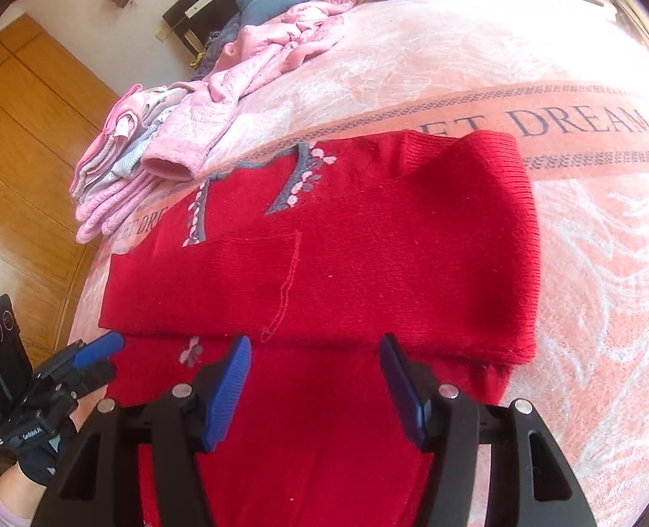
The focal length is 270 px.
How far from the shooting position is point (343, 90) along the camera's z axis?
12.15 inches

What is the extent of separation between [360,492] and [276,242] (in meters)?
0.179

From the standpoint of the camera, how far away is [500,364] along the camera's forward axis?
10.6 centimetres

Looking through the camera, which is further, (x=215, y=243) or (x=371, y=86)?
(x=371, y=86)

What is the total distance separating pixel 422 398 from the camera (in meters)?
0.072

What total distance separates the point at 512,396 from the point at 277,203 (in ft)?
0.745

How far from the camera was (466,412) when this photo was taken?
0.207 feet

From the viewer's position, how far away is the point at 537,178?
0.137m

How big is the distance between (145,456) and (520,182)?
1.129 feet

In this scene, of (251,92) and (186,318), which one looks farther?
(251,92)

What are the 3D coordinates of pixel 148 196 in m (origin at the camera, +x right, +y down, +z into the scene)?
(-0.362, -0.142, 0.466)

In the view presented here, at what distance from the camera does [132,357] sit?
0.789ft

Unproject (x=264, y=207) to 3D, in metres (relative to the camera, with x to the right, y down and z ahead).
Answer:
(-0.056, -0.052, 0.246)

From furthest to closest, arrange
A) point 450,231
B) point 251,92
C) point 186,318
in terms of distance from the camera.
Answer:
1. point 251,92
2. point 186,318
3. point 450,231

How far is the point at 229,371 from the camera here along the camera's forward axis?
88 mm

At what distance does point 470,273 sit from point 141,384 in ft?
0.996

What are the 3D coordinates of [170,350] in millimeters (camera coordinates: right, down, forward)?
(-146, 82, 218)

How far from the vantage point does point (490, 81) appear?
0.200 m

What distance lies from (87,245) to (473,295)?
1.895 meters

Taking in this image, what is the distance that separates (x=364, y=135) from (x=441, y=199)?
131 millimetres

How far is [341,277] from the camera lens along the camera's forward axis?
0.547 feet

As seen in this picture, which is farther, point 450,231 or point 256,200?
point 256,200

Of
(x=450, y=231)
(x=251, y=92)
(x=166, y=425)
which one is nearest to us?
(x=166, y=425)
